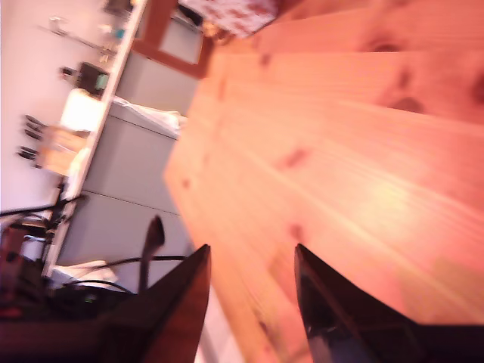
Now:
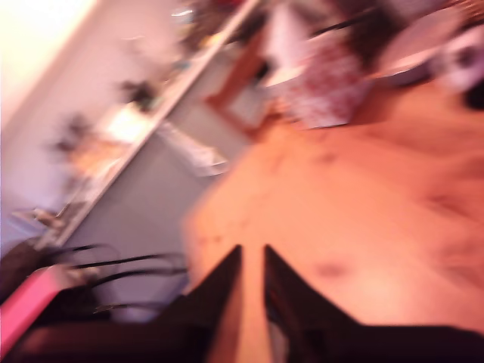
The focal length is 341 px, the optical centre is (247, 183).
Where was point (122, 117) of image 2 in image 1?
[71, 107]
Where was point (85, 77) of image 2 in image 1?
[19, 78]
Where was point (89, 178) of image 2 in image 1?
[64, 176]
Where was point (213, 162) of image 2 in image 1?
[178, 124]
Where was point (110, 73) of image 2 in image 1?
[43, 66]
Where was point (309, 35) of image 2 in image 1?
out of view
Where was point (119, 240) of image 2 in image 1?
[113, 228]
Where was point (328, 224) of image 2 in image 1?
[277, 121]
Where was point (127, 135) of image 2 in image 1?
[84, 124]
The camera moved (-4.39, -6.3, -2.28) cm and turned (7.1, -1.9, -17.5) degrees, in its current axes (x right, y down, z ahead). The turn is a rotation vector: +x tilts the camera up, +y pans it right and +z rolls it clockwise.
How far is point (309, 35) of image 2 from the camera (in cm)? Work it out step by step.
In image 1: out of view, so can't triangulate
Depth by eye ≈ 57.2 cm
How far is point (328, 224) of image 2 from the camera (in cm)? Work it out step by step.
In image 1: (277, 121)
Lens distortion: small
With the camera's turn undone = (277, 121) rotated by (-7.1, 1.9, 17.5) degrees = (299, 177)
Parallax in y = 177 - 224 = -47 px
Pixels from centre = 177 - 183 = -6 px
Depth = (focal length * move down - pixels from centre * move ahead) / parallax = (341 * (-6.3) - (-6) * (-2.28)) / (-47) = (-2148.3 - 13.68) / (-47) = -2161.98 / (-47) = 46.0 cm
